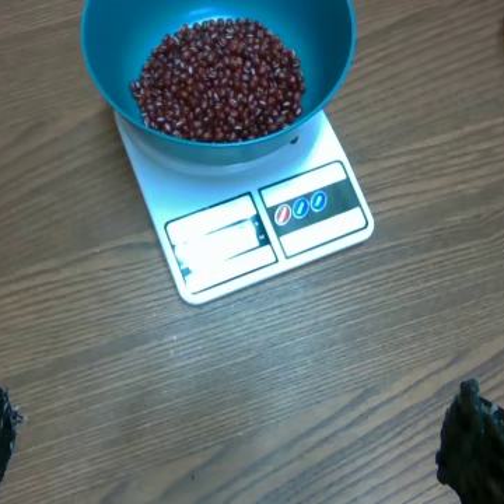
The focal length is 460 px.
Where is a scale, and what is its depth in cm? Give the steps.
Pixel: (254, 217)
Opposite edges: (150, 213), (337, 142)
Size in the image = sqrt((337 - 150)^2 + (213 - 142)^2) = 200 px
True size: about 15.0 cm
Distance = focal length * true size / size in the image = 460 * 15.0 / 200 = 34.5 cm
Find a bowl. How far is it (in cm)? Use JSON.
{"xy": [126, 25], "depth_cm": 31.0}
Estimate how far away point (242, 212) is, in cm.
33.0
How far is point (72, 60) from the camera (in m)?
0.386
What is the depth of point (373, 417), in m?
0.314
